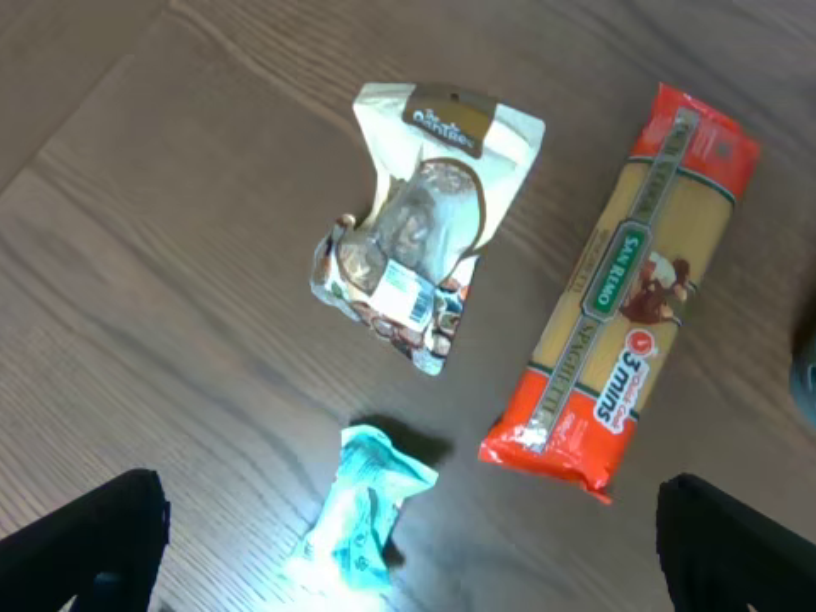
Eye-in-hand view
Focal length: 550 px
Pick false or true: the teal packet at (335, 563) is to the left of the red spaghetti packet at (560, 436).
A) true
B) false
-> A
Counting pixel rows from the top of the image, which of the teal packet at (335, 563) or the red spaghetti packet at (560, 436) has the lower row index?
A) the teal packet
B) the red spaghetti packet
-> B
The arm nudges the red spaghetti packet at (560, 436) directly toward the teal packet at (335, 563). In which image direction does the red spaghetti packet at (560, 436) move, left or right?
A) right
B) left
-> B
